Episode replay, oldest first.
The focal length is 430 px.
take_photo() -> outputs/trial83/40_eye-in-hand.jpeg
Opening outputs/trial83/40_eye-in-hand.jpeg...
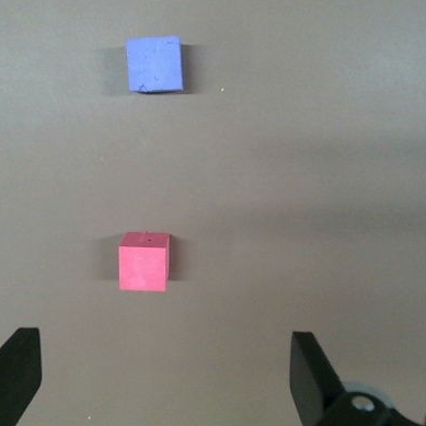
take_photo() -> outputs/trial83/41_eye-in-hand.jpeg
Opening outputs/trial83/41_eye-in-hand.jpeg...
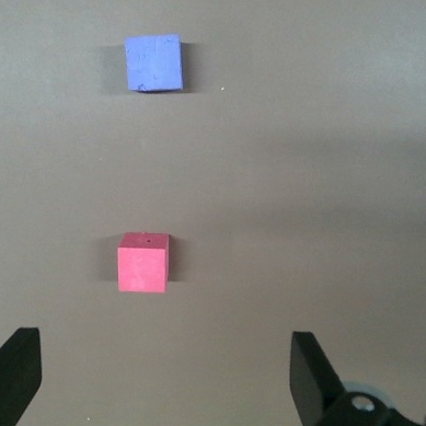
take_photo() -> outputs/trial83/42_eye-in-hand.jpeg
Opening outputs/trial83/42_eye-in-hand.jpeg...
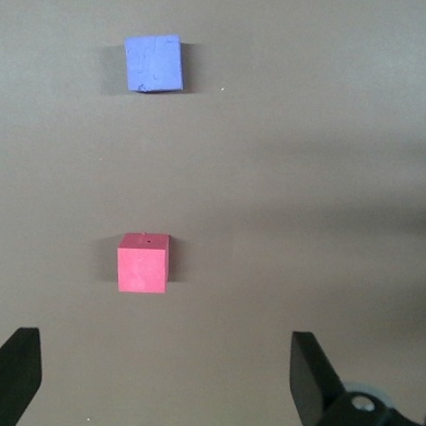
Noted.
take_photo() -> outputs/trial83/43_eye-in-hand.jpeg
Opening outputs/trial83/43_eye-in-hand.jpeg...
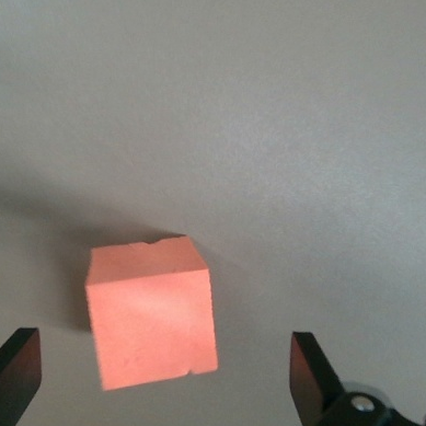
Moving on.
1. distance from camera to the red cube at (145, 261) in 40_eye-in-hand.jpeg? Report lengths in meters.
approx. 0.538 m
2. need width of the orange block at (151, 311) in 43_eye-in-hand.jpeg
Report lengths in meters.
approx. 0.061 m
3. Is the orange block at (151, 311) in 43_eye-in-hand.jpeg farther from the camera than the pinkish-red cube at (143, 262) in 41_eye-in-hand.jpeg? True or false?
false
